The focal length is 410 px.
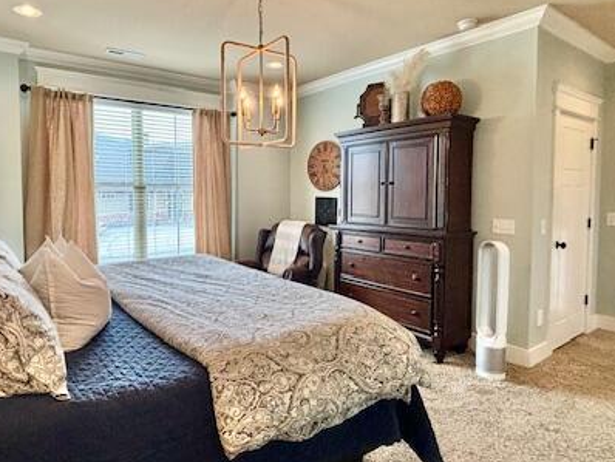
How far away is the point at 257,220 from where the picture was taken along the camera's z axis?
16.7ft

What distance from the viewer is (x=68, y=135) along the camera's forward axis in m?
3.53

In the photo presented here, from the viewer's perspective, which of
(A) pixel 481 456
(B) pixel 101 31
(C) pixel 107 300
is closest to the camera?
(C) pixel 107 300

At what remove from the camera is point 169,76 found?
4311mm

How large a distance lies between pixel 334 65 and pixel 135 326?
11.4 feet

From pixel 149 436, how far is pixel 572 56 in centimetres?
409

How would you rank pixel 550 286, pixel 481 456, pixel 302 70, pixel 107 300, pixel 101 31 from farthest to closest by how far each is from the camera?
pixel 302 70 > pixel 550 286 > pixel 101 31 > pixel 481 456 > pixel 107 300

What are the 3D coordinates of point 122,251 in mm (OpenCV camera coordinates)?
(-1955, 210, 4086)

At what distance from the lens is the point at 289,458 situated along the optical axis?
159 cm

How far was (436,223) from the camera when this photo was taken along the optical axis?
3.40 meters

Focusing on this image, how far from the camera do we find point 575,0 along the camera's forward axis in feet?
9.79

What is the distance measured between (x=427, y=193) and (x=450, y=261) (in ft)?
1.85

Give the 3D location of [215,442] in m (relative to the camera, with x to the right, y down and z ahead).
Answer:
(-0.32, 0.71, 1.37)

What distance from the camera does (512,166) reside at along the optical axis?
3366mm

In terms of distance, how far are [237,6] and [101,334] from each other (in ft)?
7.69

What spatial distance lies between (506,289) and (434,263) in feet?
1.65

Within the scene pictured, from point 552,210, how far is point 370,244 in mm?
1424

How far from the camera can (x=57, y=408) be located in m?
1.11

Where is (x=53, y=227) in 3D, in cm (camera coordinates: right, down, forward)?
(-234, -3, 347)

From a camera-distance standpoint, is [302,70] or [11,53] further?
[302,70]

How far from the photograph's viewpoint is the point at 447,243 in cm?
337

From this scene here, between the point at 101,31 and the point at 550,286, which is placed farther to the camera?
the point at 550,286

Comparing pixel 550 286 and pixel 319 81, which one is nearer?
pixel 550 286
